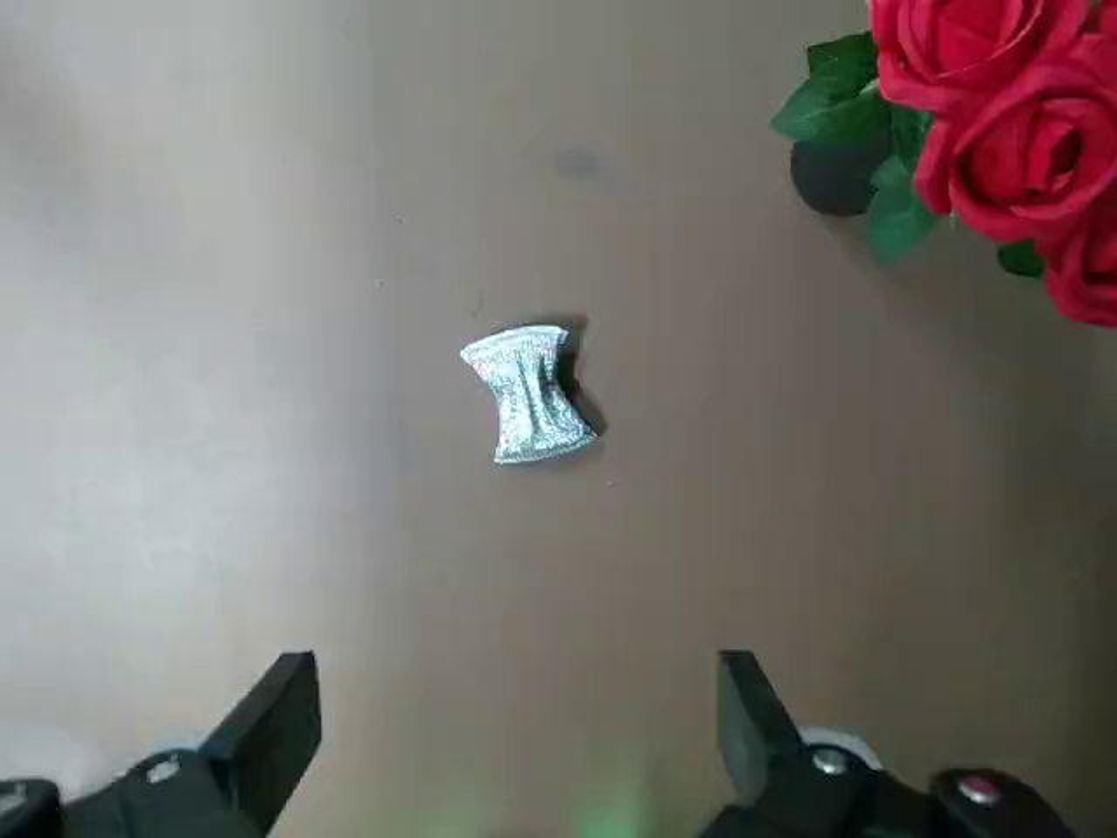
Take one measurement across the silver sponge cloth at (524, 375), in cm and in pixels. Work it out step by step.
True size: about 12.1 cm
Endpoints: (510, 330), (551, 458)
Size in pixels = sqrt((551 - 510)^2 + (458 - 330)^2) = 134 px
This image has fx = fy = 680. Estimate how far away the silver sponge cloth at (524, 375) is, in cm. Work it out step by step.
Depth = focal length * true size / size in pixels = 680 * 12.1 / 134 = 61.4 cm
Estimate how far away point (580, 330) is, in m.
0.61
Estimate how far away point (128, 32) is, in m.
0.57
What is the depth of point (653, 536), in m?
0.65
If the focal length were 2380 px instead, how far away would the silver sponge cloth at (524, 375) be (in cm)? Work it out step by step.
Depth = focal length * true size / size in pixels = 2380 * 12.1 / 134 = 214.9 cm
